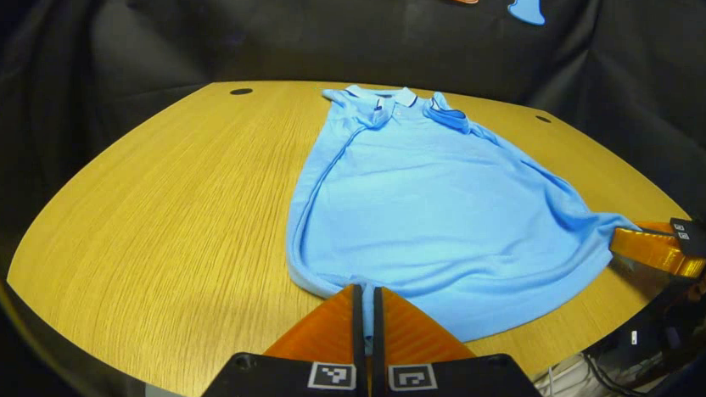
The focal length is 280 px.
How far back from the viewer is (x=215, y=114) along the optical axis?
1.372ft

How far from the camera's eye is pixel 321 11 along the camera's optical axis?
1.730 ft

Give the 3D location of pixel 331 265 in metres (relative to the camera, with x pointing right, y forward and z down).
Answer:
(-0.016, 0.186, 0.054)

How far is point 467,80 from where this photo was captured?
0.681 m

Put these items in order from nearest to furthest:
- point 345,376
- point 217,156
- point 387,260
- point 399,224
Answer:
point 345,376 → point 387,260 → point 399,224 → point 217,156

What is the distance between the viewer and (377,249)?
0.656ft

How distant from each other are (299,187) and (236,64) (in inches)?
23.15

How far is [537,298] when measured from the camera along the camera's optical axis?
15.6 centimetres

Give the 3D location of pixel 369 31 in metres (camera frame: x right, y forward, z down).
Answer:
(0.035, 0.576, -0.486)

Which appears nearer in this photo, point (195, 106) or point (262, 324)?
point (262, 324)

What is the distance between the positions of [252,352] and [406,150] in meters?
0.298

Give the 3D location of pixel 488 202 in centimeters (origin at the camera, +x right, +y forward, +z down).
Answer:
(13.8, 25.3, 0.6)

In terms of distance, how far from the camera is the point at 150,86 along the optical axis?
563 millimetres

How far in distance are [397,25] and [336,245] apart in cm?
67.0

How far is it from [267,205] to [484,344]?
211 millimetres

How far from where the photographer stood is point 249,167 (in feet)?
0.931

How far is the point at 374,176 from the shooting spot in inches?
11.08

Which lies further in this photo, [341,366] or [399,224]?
[399,224]

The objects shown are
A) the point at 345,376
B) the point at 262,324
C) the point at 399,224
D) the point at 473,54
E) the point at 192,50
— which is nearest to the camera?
the point at 345,376

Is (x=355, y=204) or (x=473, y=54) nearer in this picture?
(x=355, y=204)

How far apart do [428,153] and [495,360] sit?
0.299 meters

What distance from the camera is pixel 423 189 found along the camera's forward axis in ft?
0.873

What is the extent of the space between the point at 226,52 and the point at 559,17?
105.9 centimetres
